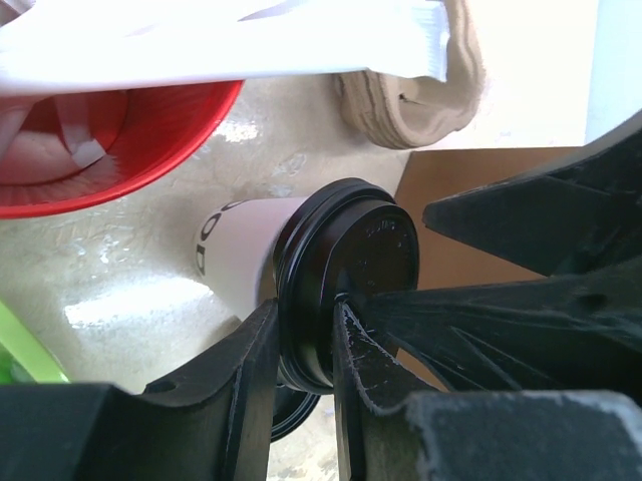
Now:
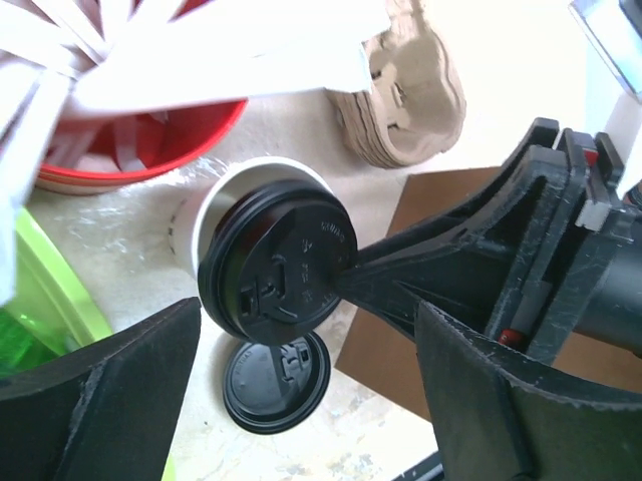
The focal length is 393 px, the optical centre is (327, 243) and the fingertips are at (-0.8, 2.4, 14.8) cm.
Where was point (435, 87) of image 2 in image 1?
[451, 53]
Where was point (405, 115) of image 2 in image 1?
[413, 83]
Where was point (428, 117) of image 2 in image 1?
[440, 87]
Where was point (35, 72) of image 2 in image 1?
out of view
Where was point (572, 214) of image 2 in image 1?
out of view
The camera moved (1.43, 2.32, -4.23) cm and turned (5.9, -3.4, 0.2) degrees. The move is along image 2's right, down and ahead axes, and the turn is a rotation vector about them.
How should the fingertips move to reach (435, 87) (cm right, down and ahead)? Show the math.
Match in image 1: (451, 53)
Lens distortion: small
With the camera's turn undone = (451, 53) rotated by (-5.9, 3.4, -0.2) degrees = (471, 97)
Shift in x = 471 − 435 = 36 px
Pixels from centre = 471 − 327 = 144 px
Depth = (focal length × move right − pixels from centre × move ahead) ÷ shift = (393 × 1.43 − 144 × (-4.23)) ÷ 36 = (561.99 − (-609.12)) ÷ 36 = 1171.11 ÷ 36 = 32.5 cm
Right of the camera ≈ 9.1 cm
Down from the camera ≈ -13.1 cm
Offset = (right, down, depth) − fingertips = (9.1, -13.1, 32.5) − (-0.8, 2.4, 14.8) = (9.9, -15.5, 17.7) cm
Between the fingers? no
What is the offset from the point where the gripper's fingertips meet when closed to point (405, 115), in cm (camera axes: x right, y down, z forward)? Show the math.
Match in image 1: (413, 83)
Lens distortion: small
With the camera's turn undone = (413, 83) rotated by (-5.9, 3.4, -0.2) degrees = (434, 126)
Shift in x = 434 − 405 = 29 px
Pixels from centre = 434 − 327 = 107 px
Depth = (focal length × move right − pixels from centre × move ahead) ÷ shift = (393 × 1.43 − 107 × (-4.23)) ÷ 29 = (561.99 − (-452.61)) ÷ 29 = 1014.6 ÷ 29 = 35.0 cm
Right of the camera ≈ 7.1 cm
Down from the camera ≈ -11.5 cm
Offset = (right, down, depth) − fingertips = (7.1, -11.5, 35.0) − (-0.8, 2.4, 14.8) = (7.9, -13.9, 20.2) cm
Between the fingers? no
